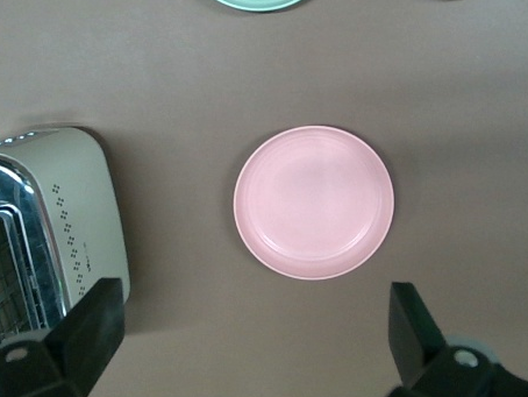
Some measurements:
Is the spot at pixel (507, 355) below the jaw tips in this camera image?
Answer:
yes
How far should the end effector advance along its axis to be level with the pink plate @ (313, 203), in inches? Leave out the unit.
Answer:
16.2
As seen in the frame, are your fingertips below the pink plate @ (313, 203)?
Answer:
yes
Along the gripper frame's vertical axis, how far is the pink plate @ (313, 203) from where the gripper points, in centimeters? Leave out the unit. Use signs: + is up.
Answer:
-6.1
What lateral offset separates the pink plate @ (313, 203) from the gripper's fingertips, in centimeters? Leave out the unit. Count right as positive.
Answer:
4.4
